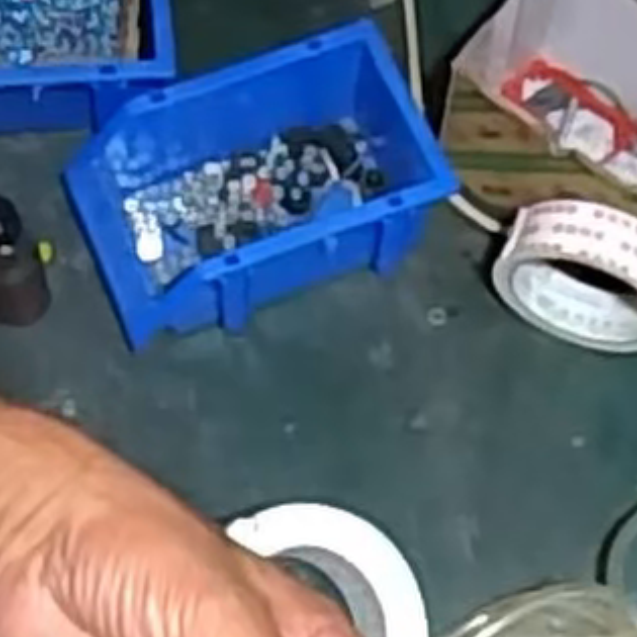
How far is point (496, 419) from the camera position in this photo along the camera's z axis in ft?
2.616

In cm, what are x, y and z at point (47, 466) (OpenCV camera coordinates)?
(-7.9, 4.3, 43.3)

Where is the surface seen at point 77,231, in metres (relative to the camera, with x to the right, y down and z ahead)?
(-0.132, -0.048, 0.818)

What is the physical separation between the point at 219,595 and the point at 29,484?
0.068m

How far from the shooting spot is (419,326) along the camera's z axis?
2.672 ft

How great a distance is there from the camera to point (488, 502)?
30.37 inches

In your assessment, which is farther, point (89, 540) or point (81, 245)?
point (81, 245)

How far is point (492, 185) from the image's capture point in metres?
0.811

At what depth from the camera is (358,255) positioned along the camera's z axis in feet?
2.564

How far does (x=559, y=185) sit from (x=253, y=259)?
0.164 m

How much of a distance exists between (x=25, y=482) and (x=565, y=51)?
518 mm

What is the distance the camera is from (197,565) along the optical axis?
1.354ft

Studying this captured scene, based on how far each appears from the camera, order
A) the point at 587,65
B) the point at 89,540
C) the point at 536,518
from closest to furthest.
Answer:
1. the point at 89,540
2. the point at 536,518
3. the point at 587,65

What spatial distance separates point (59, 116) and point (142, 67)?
6.1 centimetres

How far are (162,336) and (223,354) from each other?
3.6cm

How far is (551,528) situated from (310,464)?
5.00 inches

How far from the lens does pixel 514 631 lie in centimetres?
71.3

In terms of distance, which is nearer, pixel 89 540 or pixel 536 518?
pixel 89 540

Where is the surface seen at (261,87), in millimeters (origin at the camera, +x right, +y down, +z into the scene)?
(-30, -123, 797)

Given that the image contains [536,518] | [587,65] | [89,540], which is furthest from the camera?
[587,65]

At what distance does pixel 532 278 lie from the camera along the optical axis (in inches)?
31.33

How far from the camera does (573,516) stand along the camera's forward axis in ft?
2.492
